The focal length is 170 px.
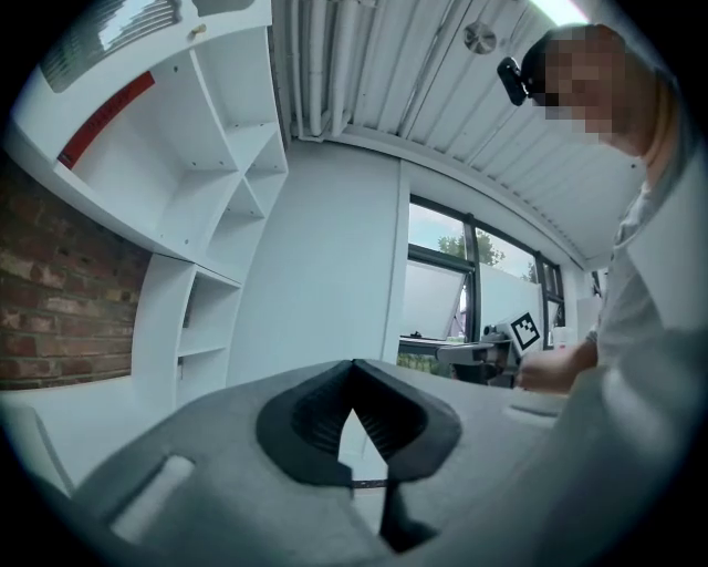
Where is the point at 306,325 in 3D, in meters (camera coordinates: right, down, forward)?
(-0.275, 0.265, 0.954)

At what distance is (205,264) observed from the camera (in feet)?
1.29

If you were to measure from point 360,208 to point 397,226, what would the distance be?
31.3cm

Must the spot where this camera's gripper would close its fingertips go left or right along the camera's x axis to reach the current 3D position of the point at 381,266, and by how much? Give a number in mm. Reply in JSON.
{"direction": "right", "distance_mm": 179}

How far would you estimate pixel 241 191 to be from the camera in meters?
0.53

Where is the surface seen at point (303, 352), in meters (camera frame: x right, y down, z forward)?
(-0.291, 0.424, 0.913)

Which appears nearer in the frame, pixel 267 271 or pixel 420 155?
pixel 267 271

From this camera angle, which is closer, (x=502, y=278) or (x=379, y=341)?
(x=379, y=341)

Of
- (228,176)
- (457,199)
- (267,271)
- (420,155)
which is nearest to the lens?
(228,176)

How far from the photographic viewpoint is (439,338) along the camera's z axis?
160.2 cm

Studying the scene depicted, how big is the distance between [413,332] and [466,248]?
1.16 meters

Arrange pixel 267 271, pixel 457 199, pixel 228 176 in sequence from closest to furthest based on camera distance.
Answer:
pixel 228 176, pixel 267 271, pixel 457 199

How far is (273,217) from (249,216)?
411 millimetres

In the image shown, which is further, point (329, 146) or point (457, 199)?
point (457, 199)

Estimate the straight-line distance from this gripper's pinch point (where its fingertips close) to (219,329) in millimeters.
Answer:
734

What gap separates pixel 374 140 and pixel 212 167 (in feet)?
4.63

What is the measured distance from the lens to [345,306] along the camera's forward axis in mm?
1015

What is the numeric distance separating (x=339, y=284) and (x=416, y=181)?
4.565 ft

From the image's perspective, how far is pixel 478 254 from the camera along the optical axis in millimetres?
1627

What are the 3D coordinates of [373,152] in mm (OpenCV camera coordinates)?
(194, -1249, 1389)

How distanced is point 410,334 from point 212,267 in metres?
1.61

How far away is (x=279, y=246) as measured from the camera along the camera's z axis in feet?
3.40

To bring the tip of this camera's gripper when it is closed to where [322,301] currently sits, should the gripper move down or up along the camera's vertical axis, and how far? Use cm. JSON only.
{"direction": "down", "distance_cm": 7.6}

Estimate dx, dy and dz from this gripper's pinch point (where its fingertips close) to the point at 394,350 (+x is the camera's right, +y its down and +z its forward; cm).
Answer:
(24.9, 38.7, 87.7)

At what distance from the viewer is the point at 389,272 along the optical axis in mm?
1112

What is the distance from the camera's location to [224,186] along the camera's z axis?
0.41 metres

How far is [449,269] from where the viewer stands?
158.2 centimetres
